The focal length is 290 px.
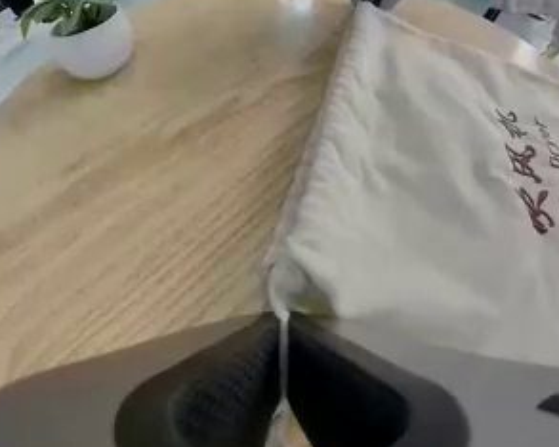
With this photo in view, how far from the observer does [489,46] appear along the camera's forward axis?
0.725 ft

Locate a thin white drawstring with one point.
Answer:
(283, 344)

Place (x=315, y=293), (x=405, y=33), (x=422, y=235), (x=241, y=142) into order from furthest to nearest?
1. (x=405, y=33)
2. (x=241, y=142)
3. (x=422, y=235)
4. (x=315, y=293)

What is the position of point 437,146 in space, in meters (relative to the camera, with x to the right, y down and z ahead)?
(0.092, -0.042, 0.150)

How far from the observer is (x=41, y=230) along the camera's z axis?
126 mm

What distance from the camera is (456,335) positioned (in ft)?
0.332

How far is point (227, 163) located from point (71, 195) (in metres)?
0.088

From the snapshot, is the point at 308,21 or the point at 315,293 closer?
the point at 315,293

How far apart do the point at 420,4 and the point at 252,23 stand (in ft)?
0.698

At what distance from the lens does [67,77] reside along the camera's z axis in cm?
18.0

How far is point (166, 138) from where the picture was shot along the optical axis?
15.5cm

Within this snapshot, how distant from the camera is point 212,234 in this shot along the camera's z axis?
13.1cm

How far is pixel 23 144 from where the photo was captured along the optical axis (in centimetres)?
15.0

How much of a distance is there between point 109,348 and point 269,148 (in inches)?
4.84

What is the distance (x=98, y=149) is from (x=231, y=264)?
107 mm

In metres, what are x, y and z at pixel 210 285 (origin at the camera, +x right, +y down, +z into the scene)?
(-0.029, 0.027, 0.121)

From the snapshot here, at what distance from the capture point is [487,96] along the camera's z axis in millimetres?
178
